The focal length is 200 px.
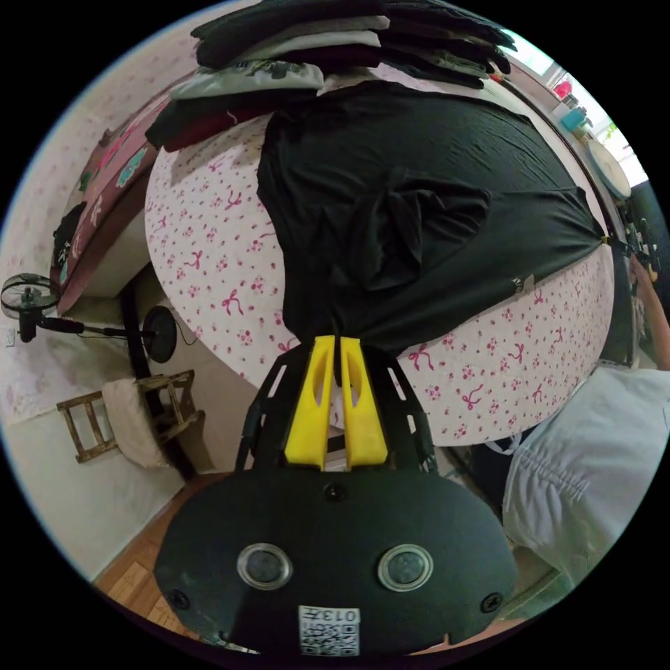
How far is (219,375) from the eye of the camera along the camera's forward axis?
0.985 metres

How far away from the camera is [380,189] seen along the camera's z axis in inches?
7.15

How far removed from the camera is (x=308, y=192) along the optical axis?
0.185 meters

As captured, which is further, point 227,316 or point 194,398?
point 194,398

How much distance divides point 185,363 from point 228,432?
50.0 cm

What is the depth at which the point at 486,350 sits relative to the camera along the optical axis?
0.618 feet

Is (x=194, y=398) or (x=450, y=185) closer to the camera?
(x=450, y=185)

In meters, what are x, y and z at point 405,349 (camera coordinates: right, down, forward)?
(0.068, 0.011, 0.191)

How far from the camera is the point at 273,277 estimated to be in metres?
0.196

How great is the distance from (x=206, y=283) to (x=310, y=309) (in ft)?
0.451

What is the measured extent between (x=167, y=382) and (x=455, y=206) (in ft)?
4.147

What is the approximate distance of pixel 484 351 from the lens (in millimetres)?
189

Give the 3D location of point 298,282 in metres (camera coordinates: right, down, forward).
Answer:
(-0.040, -0.056, 0.191)

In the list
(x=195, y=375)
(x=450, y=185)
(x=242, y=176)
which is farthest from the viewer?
(x=195, y=375)

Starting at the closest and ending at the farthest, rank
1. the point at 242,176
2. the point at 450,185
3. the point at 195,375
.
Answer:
1. the point at 450,185
2. the point at 242,176
3. the point at 195,375

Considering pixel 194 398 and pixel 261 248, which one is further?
pixel 194 398

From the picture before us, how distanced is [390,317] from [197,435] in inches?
58.15

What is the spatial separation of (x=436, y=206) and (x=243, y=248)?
0.222 m

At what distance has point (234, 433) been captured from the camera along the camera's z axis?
100.8 centimetres

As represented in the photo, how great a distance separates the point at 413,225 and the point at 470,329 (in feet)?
0.418

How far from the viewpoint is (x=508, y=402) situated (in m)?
0.189

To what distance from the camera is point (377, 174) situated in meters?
0.181

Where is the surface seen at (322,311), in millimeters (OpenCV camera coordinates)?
(-15, -26, 190)
